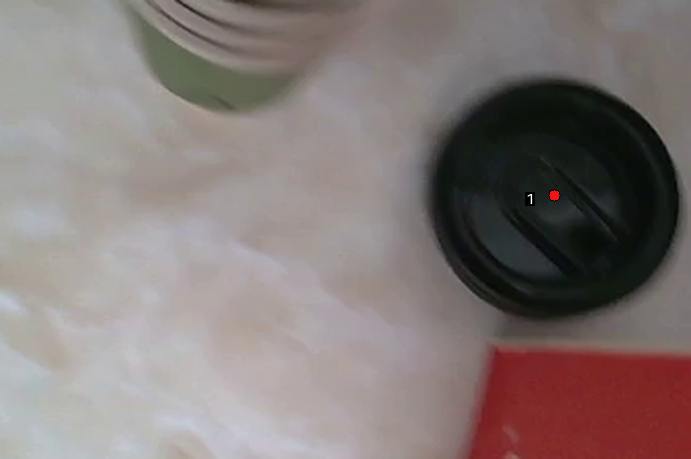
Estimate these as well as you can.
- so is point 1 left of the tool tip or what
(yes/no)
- No.
